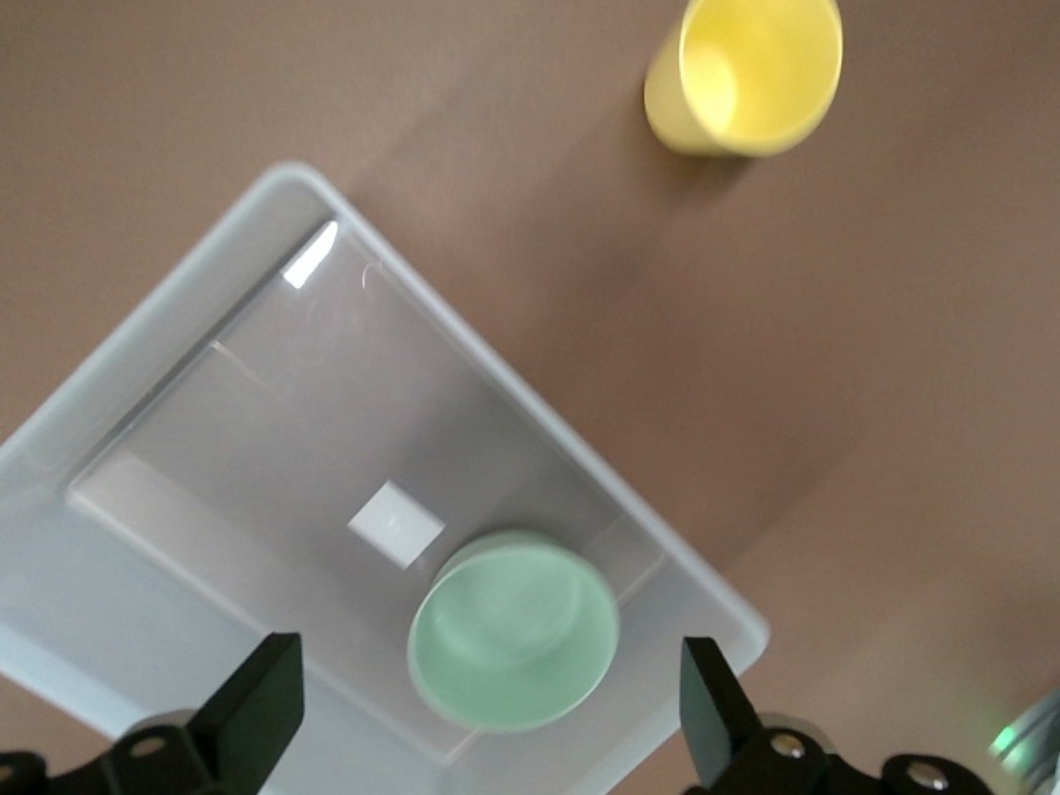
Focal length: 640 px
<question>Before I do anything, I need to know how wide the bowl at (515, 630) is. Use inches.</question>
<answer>Maybe 4.6 inches.</answer>
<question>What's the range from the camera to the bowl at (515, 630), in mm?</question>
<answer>About 417 millimetres.</answer>
